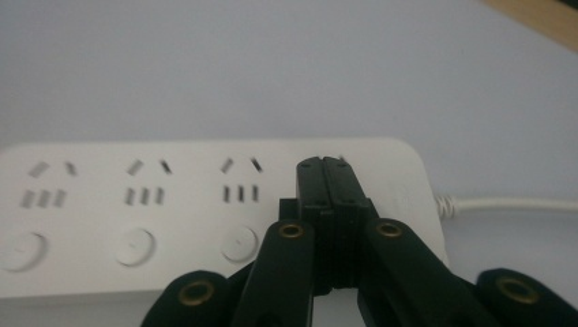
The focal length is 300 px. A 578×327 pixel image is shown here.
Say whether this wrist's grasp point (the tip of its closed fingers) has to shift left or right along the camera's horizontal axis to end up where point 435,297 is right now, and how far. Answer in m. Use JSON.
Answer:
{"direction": "right", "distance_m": 0.016}

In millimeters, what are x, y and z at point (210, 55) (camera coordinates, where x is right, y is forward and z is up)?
(-57, 215, 79)

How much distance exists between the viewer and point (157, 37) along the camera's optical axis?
22.2cm

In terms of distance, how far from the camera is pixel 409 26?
23.8 cm

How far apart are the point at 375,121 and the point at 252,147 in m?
0.091

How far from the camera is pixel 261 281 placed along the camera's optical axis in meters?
0.055

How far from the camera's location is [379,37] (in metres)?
0.230

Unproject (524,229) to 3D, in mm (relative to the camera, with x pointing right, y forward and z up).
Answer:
(130, 163, -37)

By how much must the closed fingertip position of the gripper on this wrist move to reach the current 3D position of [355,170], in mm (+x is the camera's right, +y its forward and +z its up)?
(22, 27, 3)

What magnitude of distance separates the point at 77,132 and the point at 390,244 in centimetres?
19.3

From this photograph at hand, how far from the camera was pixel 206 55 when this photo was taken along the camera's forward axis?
215 mm

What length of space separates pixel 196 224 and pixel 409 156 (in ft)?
0.340

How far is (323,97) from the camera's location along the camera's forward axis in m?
0.200

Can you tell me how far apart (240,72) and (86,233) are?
0.447 feet

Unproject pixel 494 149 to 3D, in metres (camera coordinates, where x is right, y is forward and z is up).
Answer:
(0.130, 0.187, 0.009)

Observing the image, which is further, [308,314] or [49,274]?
[49,274]

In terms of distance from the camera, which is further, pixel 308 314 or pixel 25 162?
pixel 25 162

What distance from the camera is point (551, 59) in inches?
8.92

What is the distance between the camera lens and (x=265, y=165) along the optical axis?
13.9cm

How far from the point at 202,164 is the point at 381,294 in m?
0.100

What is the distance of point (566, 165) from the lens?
7.26 inches

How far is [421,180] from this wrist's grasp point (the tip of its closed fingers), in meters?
0.059

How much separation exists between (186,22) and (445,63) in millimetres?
200

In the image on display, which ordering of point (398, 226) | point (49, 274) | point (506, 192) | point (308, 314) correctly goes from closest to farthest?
point (308, 314), point (398, 226), point (49, 274), point (506, 192)

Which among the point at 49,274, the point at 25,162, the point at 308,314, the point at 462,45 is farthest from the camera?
the point at 462,45

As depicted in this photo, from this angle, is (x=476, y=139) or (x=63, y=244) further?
(x=476, y=139)

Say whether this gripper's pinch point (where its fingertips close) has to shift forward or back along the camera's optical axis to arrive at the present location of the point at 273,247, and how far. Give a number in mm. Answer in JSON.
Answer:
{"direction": "back", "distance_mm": 48}
